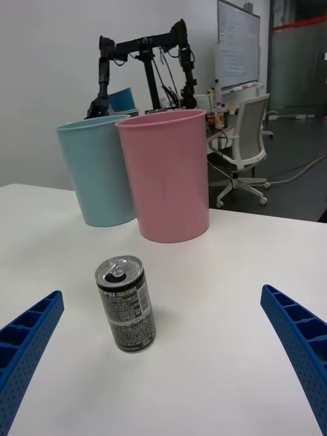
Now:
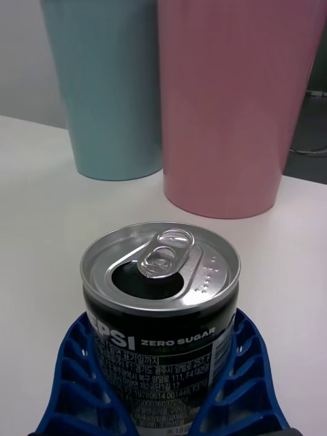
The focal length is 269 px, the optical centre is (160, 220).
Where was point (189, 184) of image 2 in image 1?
[149, 225]
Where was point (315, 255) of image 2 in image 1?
[220, 257]
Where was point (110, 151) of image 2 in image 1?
[104, 208]
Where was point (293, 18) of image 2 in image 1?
[180, 142]
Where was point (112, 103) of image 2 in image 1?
[101, 181]
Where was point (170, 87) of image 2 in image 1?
[130, 174]
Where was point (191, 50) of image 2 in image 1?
[136, 159]
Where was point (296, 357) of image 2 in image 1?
[193, 303]
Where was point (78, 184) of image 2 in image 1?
[86, 231]
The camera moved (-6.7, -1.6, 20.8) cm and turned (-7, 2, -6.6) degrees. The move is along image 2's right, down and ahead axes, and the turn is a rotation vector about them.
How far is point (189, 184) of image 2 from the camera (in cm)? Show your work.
Same point in image 1: (149, 225)
Lens distortion: small
With the camera's turn undone = (149, 225) rotated by (7, -2, 6.6) degrees = (141, 190)
Shift in x = 141 − 189 = -48 px
Pixels from centre = 141 − 160 = -19 px
Depth = (focal length × move right − pixels from centre × move ahead) ÷ shift = (269 × (-6.7) − (-19) × 20.8) ÷ (-48) = (-1802.3 − (-395.2)) ÷ (-48) = -1407.1 ÷ (-48) = 29.3 cm
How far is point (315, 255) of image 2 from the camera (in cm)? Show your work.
Same point in image 1: (220, 257)
Lens distortion: small
With the camera's turn undone = (220, 257) rotated by (7, -2, 6.6) degrees = (207, 230)
Shift in x = 207 − 315 = -108 px
Pixels from centre = 207 − 160 = 47 px
Depth = (focal length × move right − pixels from centre × move ahead) ÷ shift = (269 × (-6.7) − 47 × 20.8) ÷ (-108) = (-1802.3 − 977.6) ÷ (-108) = -2779.9 ÷ (-108) = 25.7 cm
